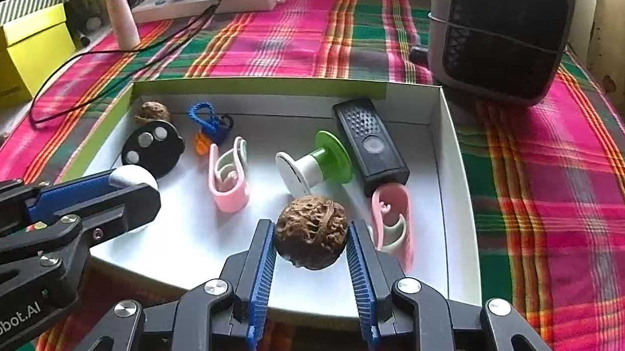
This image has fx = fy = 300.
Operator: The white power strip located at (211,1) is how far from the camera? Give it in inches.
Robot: 14.9
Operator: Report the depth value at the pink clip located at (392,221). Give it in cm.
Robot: 15.0
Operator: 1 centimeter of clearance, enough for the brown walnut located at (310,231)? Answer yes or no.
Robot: No.
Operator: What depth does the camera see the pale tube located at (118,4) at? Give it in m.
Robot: 0.303
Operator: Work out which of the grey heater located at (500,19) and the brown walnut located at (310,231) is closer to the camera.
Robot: brown walnut
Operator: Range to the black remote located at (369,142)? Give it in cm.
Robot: 17.2
